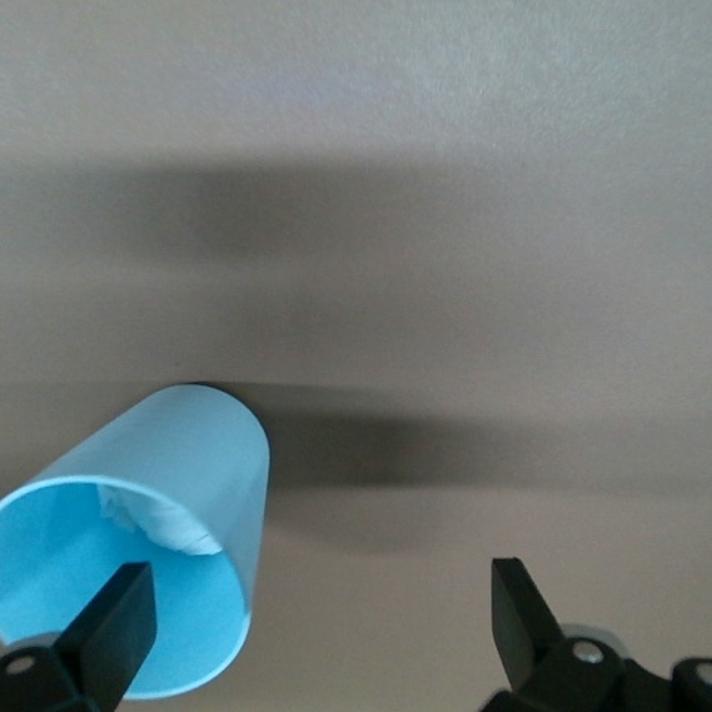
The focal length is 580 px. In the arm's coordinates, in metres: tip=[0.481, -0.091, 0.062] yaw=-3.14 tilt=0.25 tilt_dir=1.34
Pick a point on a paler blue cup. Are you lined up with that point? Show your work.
Paler blue cup: at (172, 475)
Spot straight below the gripper: (344, 445)
Offset right in the picture: about -0.044 m
Offset up in the picture: about 0.025 m (measured in the arm's xy plane; from this camera angle, the point appears below the landing spot)
Picture right, in the arm's axes = (cos(yaw), sin(yaw)) = (cos(-3.14), sin(-3.14)) = (-1.000, -0.002)
Picture up, in the arm's axes = (-sin(yaw), cos(yaw)) = (0.002, -1.000)
Move = offset right * picture right + offset up * picture up = -0.044 * (-1.000, -0.002) + 0.025 * (0.002, -1.000) = (0.044, -0.025) m
Goal = tip + move = (0.481, -0.091) + (0.044, -0.025) = (0.525, -0.116) m
Length of the move = sqrt(0.044^2 + (-0.025)^2) = 0.051 m
Lined up (within 0.02 m)? 0.051 >= 0.02, so no
